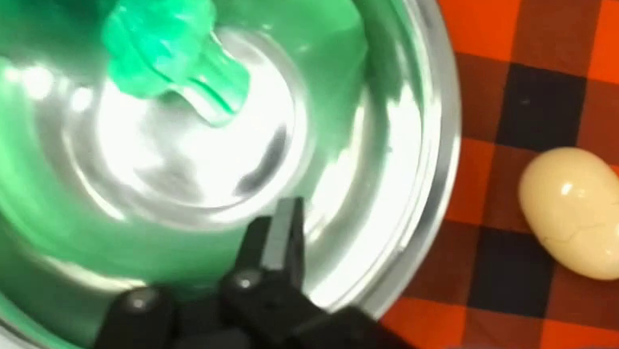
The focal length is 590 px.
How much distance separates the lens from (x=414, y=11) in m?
0.204

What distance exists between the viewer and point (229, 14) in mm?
269

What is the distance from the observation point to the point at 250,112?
10.93 inches

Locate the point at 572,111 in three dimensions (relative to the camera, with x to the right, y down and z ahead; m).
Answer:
(0.131, -0.032, 0.284)

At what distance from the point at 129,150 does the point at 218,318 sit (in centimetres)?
17.8

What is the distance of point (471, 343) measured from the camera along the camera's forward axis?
0.289 metres

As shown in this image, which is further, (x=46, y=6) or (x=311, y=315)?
(x=46, y=6)

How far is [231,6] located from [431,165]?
122mm

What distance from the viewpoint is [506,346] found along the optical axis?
0.289 metres

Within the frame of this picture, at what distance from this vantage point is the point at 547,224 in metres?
0.255

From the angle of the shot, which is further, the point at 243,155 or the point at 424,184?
the point at 243,155

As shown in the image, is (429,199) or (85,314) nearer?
(429,199)

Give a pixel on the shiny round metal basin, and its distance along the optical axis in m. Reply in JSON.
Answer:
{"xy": [436, 111], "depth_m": 0.206}

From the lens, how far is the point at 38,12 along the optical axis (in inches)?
9.32

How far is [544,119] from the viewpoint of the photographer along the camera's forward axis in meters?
0.284

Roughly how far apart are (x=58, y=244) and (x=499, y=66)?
0.698ft

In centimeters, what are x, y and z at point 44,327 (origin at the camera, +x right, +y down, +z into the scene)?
(-9.3, 5.4, 21.8)

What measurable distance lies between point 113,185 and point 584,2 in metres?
0.242
